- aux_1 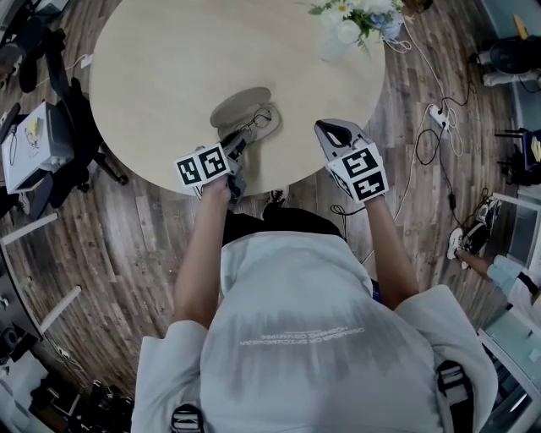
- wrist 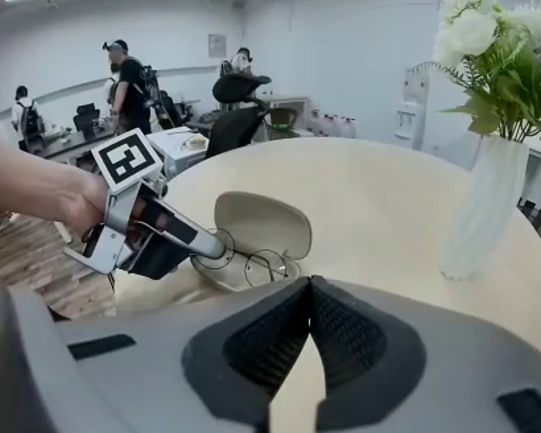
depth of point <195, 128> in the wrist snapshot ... 4.2 ft.
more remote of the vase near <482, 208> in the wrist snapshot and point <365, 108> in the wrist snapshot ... Point <365, 108> in the wrist snapshot.
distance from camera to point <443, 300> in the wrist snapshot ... 0.7 ft.
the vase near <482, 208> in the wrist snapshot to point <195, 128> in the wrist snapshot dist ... 4.9 ft.
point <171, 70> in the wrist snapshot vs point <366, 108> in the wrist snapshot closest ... Point <366, 108> in the wrist snapshot.
